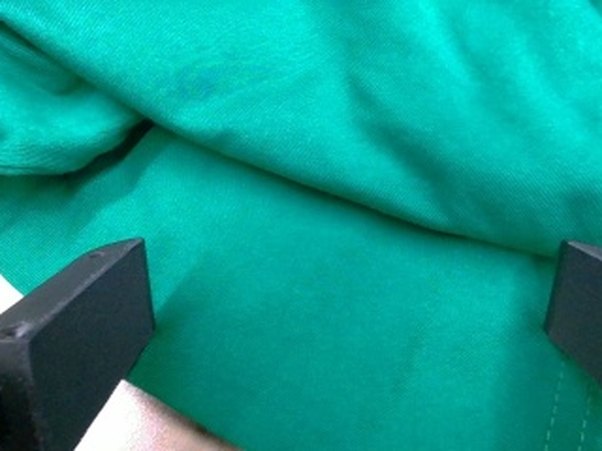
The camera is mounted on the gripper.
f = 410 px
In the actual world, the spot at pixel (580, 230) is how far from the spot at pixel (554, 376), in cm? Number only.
3.0

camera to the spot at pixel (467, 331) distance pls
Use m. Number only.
0.084

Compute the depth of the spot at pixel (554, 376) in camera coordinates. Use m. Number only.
0.081

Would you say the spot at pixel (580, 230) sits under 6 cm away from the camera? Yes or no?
no

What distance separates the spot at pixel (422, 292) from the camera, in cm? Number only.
8.7

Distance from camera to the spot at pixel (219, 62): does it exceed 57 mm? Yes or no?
yes

